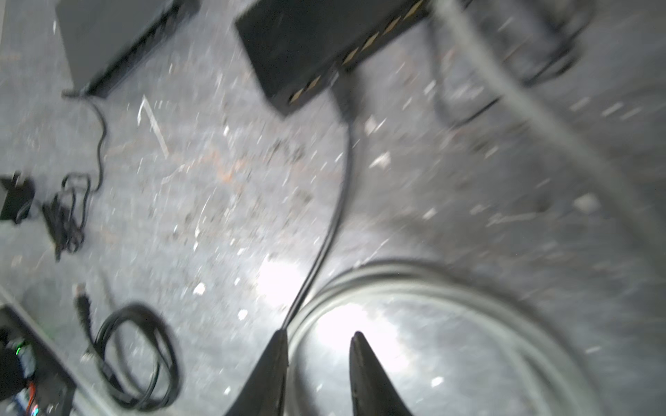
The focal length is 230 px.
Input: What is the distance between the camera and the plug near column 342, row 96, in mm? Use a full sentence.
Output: The plug near column 342, row 96 has a depth from the camera of 167 millimeters.
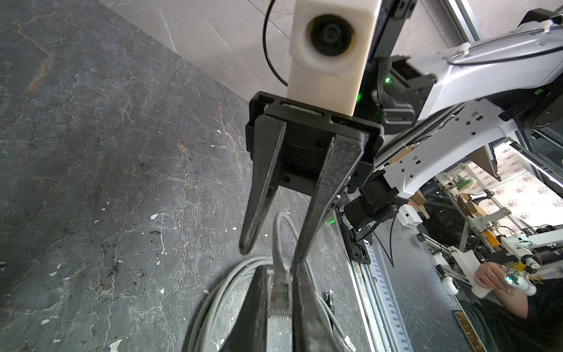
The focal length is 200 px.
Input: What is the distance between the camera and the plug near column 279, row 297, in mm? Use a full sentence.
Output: The plug near column 279, row 297 has a depth from the camera of 77 millimeters.
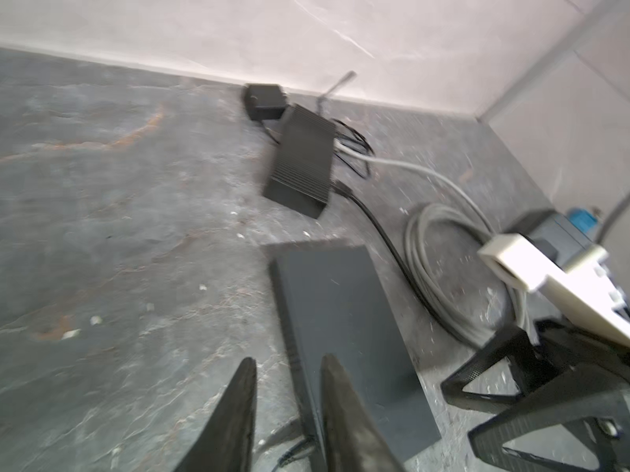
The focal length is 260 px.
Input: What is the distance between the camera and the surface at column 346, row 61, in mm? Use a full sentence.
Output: The surface at column 346, row 61 has a depth from the camera of 437 millimeters.
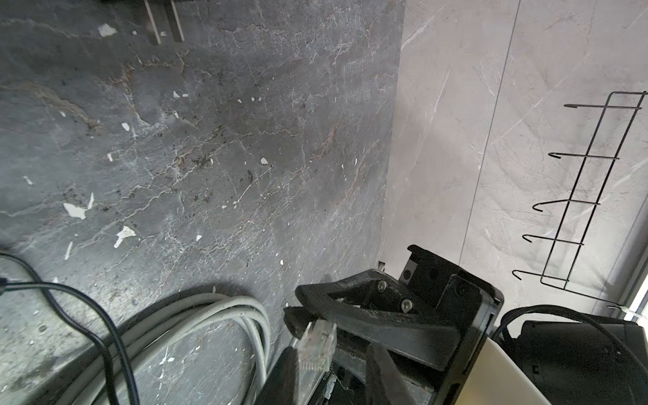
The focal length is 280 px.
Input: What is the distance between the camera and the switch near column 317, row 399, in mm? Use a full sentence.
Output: The switch near column 317, row 399 has a depth from the camera of 435 millimeters.
